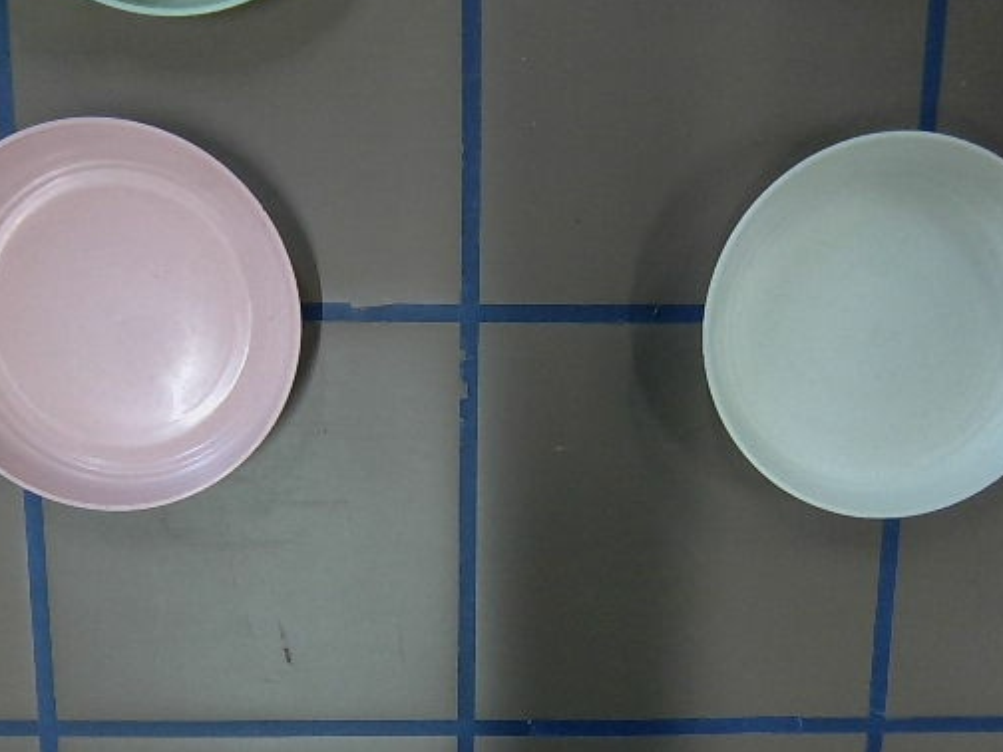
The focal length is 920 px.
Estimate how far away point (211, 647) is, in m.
0.530
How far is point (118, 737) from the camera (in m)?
0.538
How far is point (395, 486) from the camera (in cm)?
51.7
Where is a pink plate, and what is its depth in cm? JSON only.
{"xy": [106, 297], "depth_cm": 49.4}
